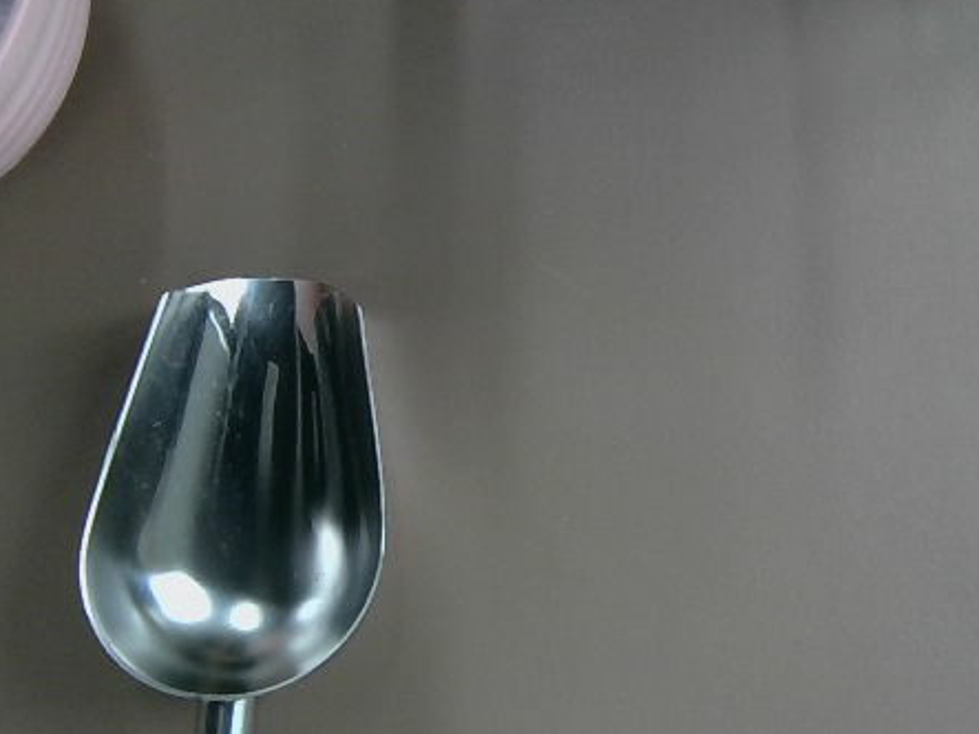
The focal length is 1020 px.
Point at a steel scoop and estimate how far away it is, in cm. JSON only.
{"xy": [235, 538], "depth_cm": 35.1}
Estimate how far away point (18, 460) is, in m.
0.372
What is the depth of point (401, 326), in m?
0.383
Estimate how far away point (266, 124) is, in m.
0.383
